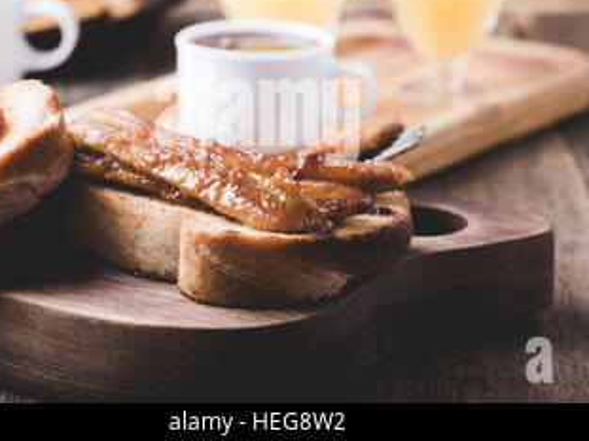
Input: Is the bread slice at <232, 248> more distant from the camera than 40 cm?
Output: Yes
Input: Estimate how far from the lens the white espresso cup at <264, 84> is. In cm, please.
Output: 73.0 cm
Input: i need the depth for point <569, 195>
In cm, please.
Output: 80.5 cm
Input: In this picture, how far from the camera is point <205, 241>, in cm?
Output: 60.5 cm
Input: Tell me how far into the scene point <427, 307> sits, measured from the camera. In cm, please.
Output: 65.1 cm
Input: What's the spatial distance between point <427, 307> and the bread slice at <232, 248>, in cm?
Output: 8.8 cm
